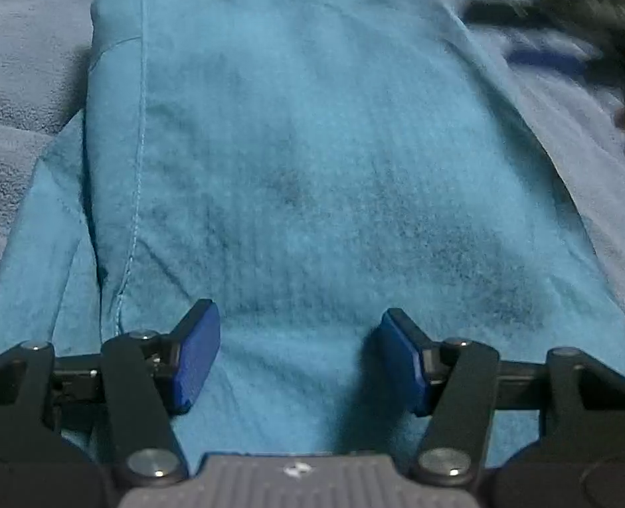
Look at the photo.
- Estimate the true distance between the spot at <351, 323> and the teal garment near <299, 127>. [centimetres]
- Approximately 7.5cm.
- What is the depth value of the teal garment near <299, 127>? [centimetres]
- Maybe 17.8cm.
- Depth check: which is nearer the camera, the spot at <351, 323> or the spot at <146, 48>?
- Pretty sure it's the spot at <351, 323>.
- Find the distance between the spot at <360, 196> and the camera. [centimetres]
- 17.1cm, roughly.
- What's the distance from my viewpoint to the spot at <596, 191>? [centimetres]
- Maybe 39.7cm.
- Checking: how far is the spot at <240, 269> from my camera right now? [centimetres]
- About 15.4cm.
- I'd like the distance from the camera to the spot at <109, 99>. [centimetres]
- 17.2cm.
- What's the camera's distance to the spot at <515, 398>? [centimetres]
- It's roughly 10.0cm from the lens.
